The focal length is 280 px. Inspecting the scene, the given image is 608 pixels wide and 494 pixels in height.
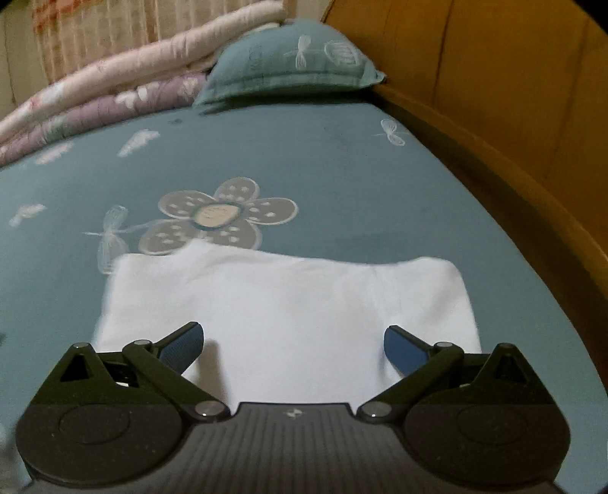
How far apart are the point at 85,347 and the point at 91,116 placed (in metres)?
0.904

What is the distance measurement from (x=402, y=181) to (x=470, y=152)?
111mm

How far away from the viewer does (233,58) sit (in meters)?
0.526

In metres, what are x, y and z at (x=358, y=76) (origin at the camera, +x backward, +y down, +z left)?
(-0.544, -0.430, -0.153)

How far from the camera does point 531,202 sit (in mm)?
195

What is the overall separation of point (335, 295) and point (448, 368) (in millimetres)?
77

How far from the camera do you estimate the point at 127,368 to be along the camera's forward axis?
75 mm

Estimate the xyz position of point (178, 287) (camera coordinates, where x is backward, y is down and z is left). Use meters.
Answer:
(-0.169, 0.018, 0.074)

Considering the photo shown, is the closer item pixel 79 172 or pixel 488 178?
pixel 488 178

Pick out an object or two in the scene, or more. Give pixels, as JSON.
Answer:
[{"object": "folded white garment", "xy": [289, 304]}]

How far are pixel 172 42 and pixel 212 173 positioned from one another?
2.007ft

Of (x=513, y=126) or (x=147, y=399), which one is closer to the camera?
(x=147, y=399)

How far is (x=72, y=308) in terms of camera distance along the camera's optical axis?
0.577 ft

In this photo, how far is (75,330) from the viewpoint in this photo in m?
0.161

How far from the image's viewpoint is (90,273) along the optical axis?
205 mm

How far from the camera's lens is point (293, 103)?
56.5cm

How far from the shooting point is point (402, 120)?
462 millimetres
